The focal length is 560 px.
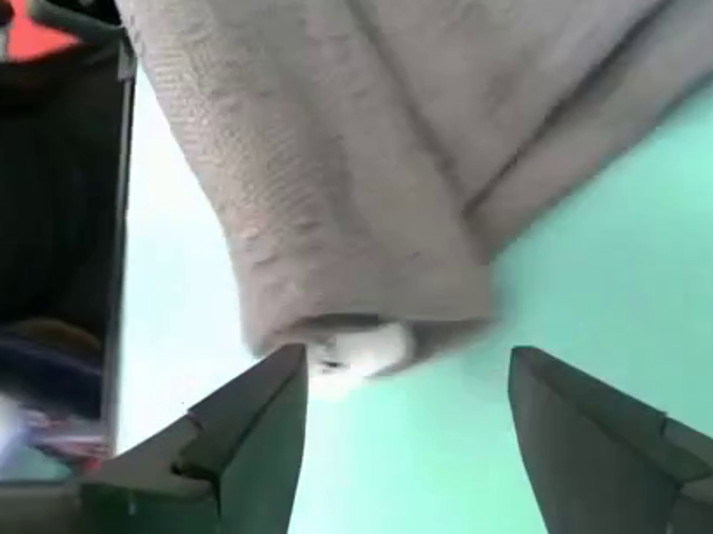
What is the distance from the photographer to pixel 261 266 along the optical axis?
144 millimetres

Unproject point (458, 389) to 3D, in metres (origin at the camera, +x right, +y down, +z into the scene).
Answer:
(0.031, 0.038, 0.173)

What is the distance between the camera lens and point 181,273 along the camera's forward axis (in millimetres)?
288

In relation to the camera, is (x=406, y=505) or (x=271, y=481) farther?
(x=406, y=505)

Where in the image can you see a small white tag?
(359,345)

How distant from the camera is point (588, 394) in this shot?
83 mm

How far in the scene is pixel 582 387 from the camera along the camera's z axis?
0.280 ft

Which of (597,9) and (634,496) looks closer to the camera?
(634,496)

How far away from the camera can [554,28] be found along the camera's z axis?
6.14 inches

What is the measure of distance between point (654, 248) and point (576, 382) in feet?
0.222

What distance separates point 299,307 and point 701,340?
9.4 cm

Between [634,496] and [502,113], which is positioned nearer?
[634,496]

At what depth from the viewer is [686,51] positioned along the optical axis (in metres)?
0.135

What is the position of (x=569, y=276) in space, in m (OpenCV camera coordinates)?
(0.058, 0.003, 0.152)

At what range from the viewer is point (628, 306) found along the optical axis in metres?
0.141

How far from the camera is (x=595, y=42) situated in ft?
0.483

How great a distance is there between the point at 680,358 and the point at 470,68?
3.92 inches

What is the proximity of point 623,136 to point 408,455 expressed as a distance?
11.4 centimetres
